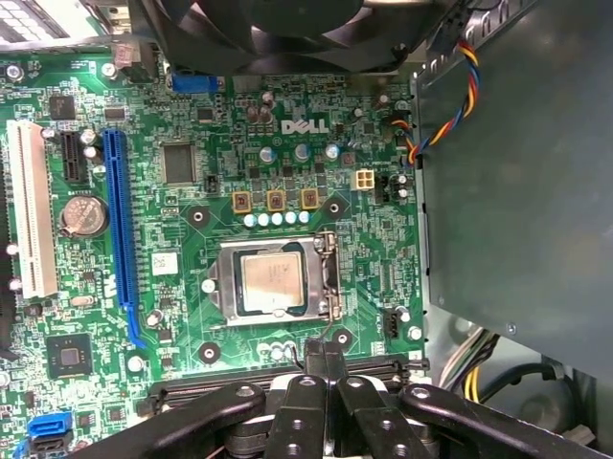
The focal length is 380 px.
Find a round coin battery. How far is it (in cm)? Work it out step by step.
Pixel: (81, 215)
Endpoints: (60, 216), (108, 216)
Apparent size = 108 - 60 = 48 px
Physical size ≈ 2.4 cm
Distance = focal length · physical size / apparent size = 380 · 2.4 / 48 = 19.0 cm
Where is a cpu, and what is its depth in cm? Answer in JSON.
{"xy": [273, 283], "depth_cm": 20.7}
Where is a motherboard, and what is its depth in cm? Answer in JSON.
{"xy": [173, 134], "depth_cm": 20.4}
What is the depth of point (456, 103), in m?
0.190
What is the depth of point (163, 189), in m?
0.204
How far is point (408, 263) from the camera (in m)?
0.223
